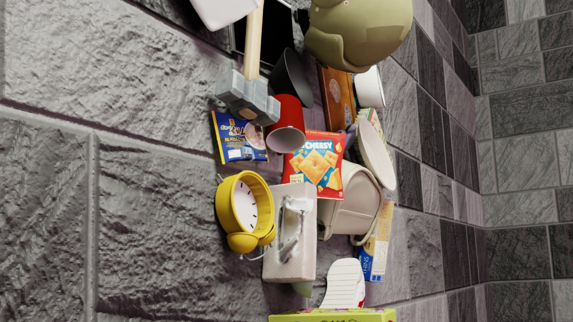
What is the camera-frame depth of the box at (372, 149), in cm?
135.7
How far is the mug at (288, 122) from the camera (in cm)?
95.2
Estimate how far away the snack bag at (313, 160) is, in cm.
101.5
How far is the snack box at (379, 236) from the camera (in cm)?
125.6
